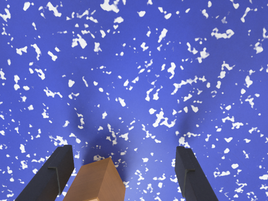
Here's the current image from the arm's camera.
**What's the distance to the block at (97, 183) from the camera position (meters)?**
about 0.129 m

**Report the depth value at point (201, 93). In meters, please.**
about 0.137 m

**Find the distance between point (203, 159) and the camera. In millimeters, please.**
about 154 mm

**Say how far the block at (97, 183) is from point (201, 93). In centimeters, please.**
about 10.3 cm

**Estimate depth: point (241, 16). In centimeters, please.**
about 11.9 cm

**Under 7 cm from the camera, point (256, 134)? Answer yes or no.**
no

